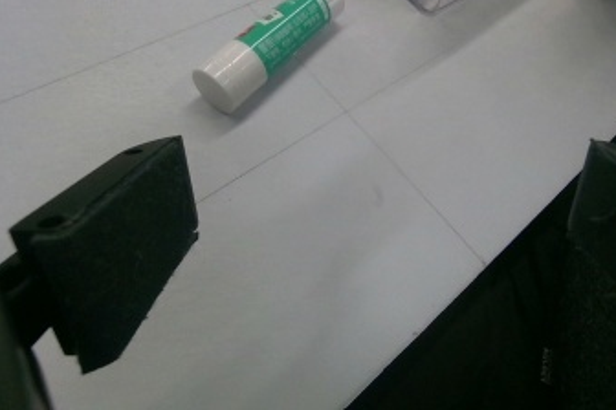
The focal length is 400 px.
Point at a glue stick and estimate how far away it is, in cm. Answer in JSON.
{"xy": [235, 72], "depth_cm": 18.6}
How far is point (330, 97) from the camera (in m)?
0.22
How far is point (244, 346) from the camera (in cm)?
15.9
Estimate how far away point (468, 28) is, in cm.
26.4
